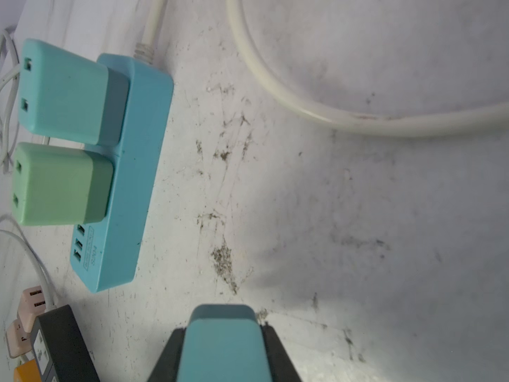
[request] Quick one: is the teal plug near (74, 92) leftward of the tool tip? Yes or no?
[reply] yes
[request] remaining fingertip advance to the teal plug near (74, 92), in cm?
[reply] 7.0 cm
[request] What is the up/down distance the TCP must travel in the tool frame to align with the teal plug near (74, 92), in cm?
[reply] up 8.0 cm
